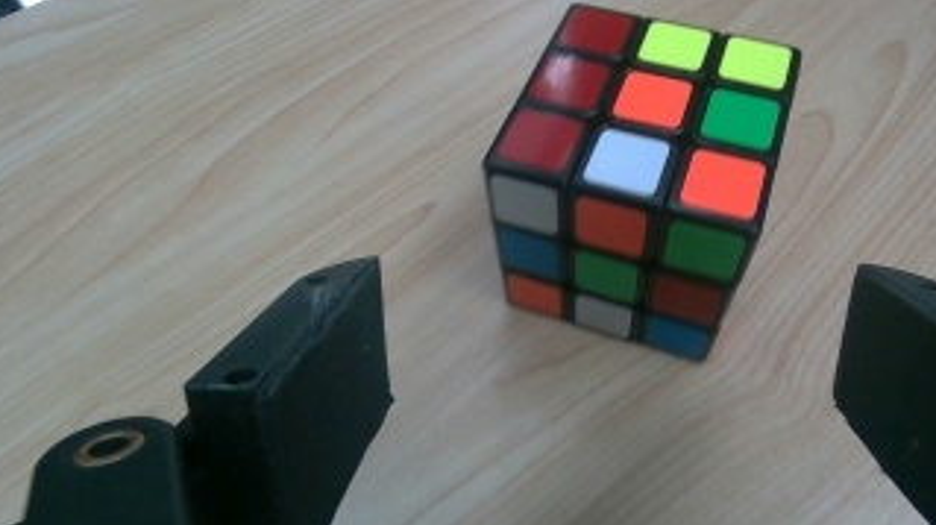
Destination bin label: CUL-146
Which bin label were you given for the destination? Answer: CUL-146
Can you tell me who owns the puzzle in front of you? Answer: No, I can't tell who owns it from a photo.
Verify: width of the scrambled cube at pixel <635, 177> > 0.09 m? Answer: No
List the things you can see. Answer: A puzzle cube, a wood-grain surface, black gripper jaws
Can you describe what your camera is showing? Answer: A scrambled puzzle cube sits on a light wood-grain surface, with the two dark jaws of my gripper in the foreground.
